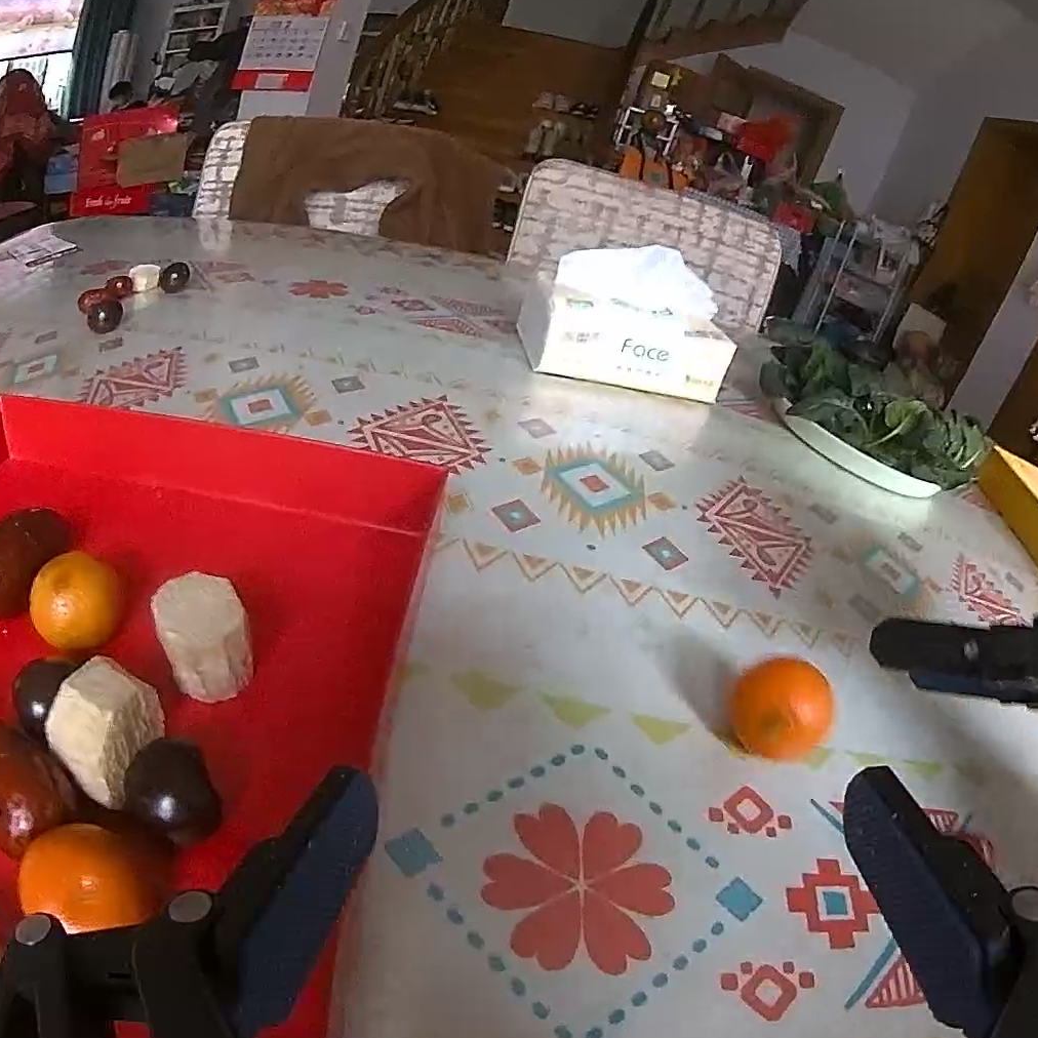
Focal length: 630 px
Input: Consider two statements: the dark wrinkled fruit at 172,795 is to the right of the large orange at 782,699, and the dark wrinkled fruit at 172,795 is to the left of the large orange at 782,699. Which statement holds, the first claim or the second claim? Answer in JSON.
Output: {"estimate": "the second claim"}
Input: Making a collage where they overlap and the real depth order is kept, which of the large orange at 782,699 or the dark wrinkled fruit at 172,795 goes in front? Answer in JSON.
Output: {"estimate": "the dark wrinkled fruit"}
Input: So that the arms' paths don't cross, which object should the right-hand arm in the image handle, the dark wrinkled fruit at 172,795 or the large orange at 782,699? Answer in JSON.
Output: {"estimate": "the large orange"}
Input: If the large orange at 782,699 and the dark wrinkled fruit at 172,795 swapped places, would the large orange at 782,699 end up farther from the camera than it is now? Answer in JSON.
Output: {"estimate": "no"}
